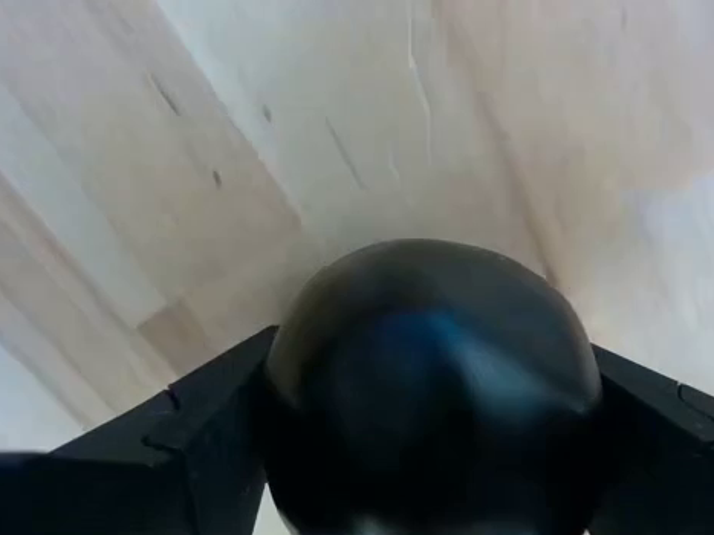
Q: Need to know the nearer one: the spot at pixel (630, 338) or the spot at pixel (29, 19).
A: The spot at pixel (29, 19).
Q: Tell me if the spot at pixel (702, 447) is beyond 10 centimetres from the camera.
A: No.
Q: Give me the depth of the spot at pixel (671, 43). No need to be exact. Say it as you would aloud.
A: Nine centimetres.
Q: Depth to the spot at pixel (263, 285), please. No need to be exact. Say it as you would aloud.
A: Eleven centimetres.
